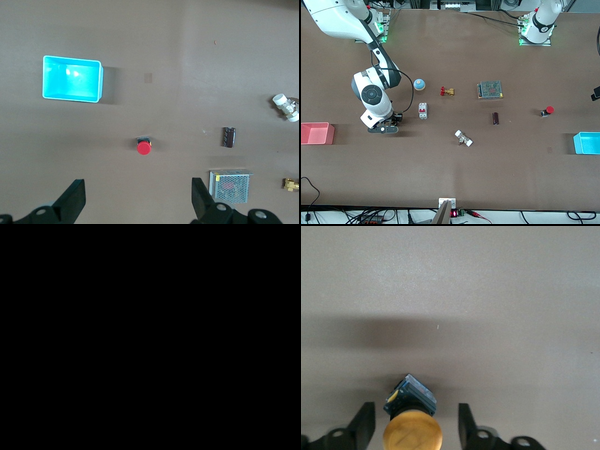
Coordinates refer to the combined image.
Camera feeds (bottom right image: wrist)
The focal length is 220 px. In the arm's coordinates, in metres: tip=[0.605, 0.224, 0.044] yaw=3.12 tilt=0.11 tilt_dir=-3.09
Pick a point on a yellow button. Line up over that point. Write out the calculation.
Yellow button: at (412, 440)
Going straight down, the gripper lands at: (418, 414)
Gap right in the image ≈ -0.005 m
Gap up in the image ≈ -0.002 m
Image right, in the arm's axes = (cos(yaw), sin(yaw)) = (cos(3.12), sin(3.12)) = (-1.000, 0.022)
Image up, in the arm's axes = (-sin(yaw), cos(yaw)) = (-0.022, -1.000)
Move = gap right × image right + gap up × image up = -0.005 × (-1.000, 0.022) + (-0.002) × (-0.022, -1.000) = (0.005, 0.002) m
Goal = tip + move = (0.605, 0.224) + (0.005, 0.002) = (0.610, 0.226) m
Distance to move = √(0.005² + 0.002²) = 0.005 m
Lined up to begin with (within 0.02 m)? 0.005 < 0.02, so yes
